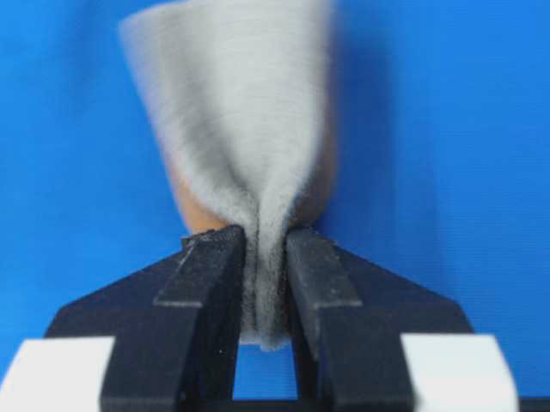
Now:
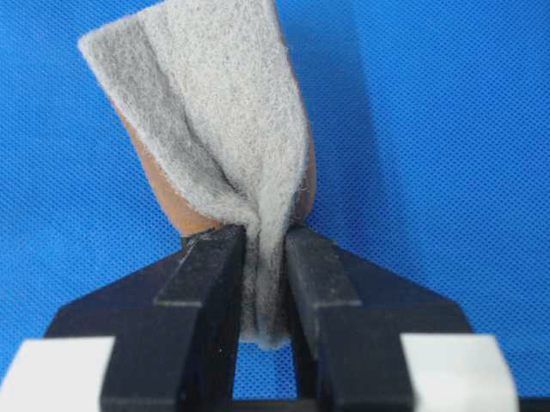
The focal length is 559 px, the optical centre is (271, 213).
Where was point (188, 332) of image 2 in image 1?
on the gripper
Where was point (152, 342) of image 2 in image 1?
on the gripper
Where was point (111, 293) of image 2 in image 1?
on the gripper
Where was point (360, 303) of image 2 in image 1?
on the gripper
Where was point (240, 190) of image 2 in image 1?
moved
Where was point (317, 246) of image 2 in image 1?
on the gripper
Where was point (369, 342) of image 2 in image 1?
on the gripper
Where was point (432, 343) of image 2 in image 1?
on the gripper
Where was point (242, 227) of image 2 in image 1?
moved
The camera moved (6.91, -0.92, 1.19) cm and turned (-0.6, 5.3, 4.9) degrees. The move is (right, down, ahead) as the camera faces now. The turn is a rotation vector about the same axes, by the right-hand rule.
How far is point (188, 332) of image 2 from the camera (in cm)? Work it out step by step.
Match in image 1: it moves with the camera, so can't triangulate
Depth ≈ 7.4 cm
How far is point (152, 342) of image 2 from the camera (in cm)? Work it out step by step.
Match in image 1: it moves with the camera, so can't triangulate
Depth ≈ 7.2 cm
